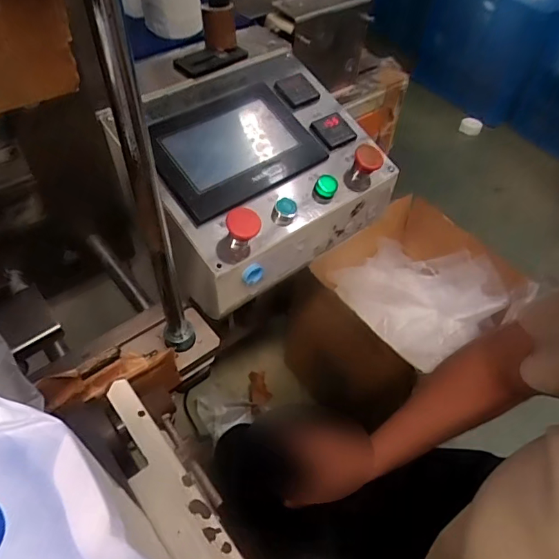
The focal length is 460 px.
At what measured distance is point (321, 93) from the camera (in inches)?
25.69

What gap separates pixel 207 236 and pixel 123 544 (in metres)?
0.39

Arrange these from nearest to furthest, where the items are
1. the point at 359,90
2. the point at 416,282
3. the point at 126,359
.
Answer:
1. the point at 126,359
2. the point at 359,90
3. the point at 416,282

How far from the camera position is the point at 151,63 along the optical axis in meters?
0.65

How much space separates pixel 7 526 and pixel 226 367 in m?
1.13

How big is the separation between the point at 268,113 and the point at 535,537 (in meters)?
0.54

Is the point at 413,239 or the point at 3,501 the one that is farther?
the point at 413,239

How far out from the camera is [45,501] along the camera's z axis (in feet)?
0.61

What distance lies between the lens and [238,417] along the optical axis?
119.4 centimetres

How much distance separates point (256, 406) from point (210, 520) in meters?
0.92

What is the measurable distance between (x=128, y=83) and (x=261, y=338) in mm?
1061

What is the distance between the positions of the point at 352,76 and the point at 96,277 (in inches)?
23.89

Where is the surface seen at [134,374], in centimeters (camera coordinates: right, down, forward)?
(-13.7, 9.0, 43.0)

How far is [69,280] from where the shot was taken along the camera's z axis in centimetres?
68.8

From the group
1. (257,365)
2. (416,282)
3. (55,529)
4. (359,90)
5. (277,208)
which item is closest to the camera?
(55,529)

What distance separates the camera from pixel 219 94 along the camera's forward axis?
0.62m

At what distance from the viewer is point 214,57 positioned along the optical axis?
0.64m

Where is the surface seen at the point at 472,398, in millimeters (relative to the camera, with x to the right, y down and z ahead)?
(189, 117, 446)

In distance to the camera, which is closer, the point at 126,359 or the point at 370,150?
the point at 126,359

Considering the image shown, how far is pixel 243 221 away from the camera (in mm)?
498

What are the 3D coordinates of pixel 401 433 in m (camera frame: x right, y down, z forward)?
(0.130, 0.164, 0.483)

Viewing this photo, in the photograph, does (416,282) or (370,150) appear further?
(416,282)

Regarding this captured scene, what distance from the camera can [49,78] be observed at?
0.22 meters
